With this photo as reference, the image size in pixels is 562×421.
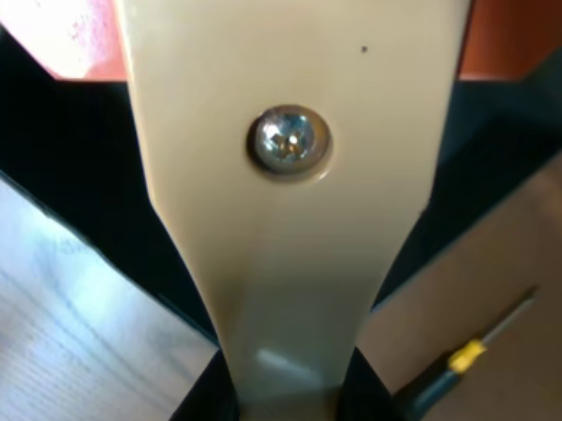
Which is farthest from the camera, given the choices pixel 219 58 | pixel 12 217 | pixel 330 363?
pixel 12 217

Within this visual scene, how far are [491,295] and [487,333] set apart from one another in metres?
0.028

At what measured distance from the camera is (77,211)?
0.216 meters

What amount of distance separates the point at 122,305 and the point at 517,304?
0.260m

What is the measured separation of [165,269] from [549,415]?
0.969 feet

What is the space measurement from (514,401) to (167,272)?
0.265 meters

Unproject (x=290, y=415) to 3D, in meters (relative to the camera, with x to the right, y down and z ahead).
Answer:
(0.002, 0.035, 0.080)

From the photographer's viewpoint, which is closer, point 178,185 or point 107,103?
point 178,185

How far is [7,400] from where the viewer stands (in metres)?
0.333

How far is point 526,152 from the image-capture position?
0.213 metres

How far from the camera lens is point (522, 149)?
0.217 meters

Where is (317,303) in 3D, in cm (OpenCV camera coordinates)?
(0.5, 1.3, 6.8)

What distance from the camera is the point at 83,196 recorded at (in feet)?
0.756

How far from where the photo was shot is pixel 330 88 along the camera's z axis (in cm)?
5.1

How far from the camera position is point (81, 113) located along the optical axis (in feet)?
0.871

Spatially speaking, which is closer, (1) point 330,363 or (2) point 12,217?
(1) point 330,363

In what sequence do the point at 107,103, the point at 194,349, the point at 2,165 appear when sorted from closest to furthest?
the point at 2,165
the point at 107,103
the point at 194,349

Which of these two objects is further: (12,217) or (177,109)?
(12,217)

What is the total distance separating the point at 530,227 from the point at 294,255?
0.900 ft

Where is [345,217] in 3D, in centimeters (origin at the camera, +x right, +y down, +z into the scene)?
(0.8, 0.1, 6.0)

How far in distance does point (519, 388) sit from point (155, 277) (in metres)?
0.267

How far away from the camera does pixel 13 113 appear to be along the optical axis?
235 mm

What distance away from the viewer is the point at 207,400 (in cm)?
7.3
